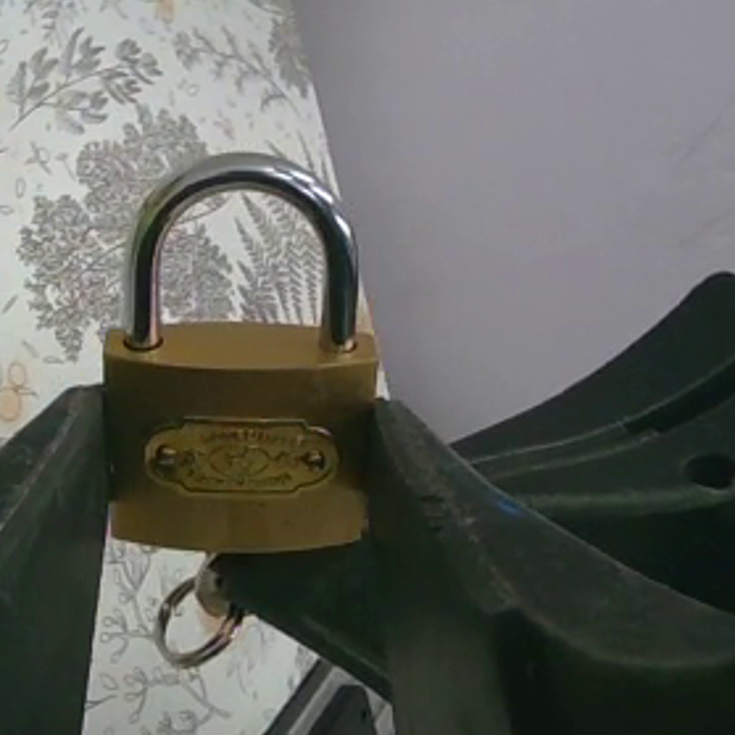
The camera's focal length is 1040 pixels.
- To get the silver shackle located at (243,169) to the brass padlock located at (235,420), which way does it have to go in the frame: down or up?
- down
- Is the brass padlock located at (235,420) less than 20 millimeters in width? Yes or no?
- no
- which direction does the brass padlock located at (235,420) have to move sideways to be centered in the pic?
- right
